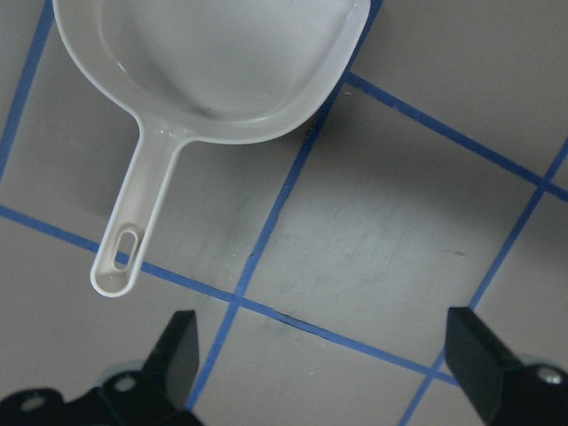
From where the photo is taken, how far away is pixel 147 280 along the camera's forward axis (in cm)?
39.9

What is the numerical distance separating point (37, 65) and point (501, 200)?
1.458 ft

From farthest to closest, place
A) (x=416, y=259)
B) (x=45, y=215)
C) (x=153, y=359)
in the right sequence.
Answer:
1. (x=416, y=259)
2. (x=45, y=215)
3. (x=153, y=359)

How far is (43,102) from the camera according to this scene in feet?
1.145

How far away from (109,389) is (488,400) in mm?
97

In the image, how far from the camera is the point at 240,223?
0.395 m

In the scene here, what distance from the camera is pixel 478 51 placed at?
38.0 cm

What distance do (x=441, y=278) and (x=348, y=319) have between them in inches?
4.20

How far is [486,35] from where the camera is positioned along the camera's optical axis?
0.377 meters

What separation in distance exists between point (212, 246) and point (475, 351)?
1.004 feet

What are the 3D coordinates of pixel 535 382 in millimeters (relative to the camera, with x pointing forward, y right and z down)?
(94, 56, 39)

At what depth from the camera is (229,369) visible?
0.433 metres

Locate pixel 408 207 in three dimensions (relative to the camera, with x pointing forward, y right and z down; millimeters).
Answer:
(411, 116, -5)

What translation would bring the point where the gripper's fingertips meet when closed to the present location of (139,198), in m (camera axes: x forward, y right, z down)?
(0.140, -0.120, -0.049)

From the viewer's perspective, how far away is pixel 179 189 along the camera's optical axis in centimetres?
38.1

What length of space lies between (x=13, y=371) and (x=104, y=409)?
40.8cm

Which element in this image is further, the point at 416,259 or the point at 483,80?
the point at 416,259

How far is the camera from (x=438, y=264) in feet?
1.413

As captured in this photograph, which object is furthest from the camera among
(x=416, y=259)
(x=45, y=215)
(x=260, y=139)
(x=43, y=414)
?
(x=416, y=259)

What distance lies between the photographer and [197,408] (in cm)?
44.0

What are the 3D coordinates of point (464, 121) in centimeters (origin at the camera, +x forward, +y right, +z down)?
(39.5, 16.5, -8.7)

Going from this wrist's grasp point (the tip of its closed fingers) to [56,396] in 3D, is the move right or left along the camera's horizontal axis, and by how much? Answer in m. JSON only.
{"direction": "left", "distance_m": 0.064}

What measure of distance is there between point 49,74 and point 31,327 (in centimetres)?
23.7

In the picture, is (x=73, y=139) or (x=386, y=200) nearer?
(x=73, y=139)

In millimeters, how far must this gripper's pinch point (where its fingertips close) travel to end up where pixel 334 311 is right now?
280

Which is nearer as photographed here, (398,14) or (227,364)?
(398,14)

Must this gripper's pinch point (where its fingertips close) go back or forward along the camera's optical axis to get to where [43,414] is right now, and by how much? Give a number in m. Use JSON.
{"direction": "back", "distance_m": 0.073}
